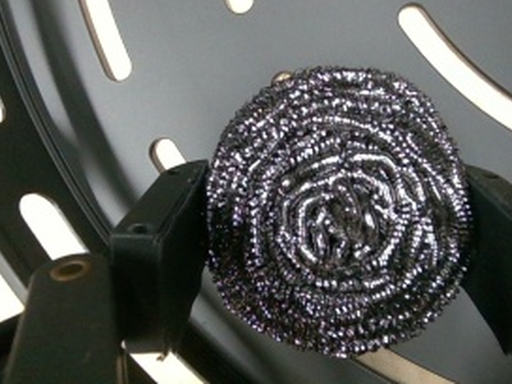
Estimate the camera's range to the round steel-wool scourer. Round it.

7 centimeters

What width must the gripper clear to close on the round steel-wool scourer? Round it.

5 centimeters

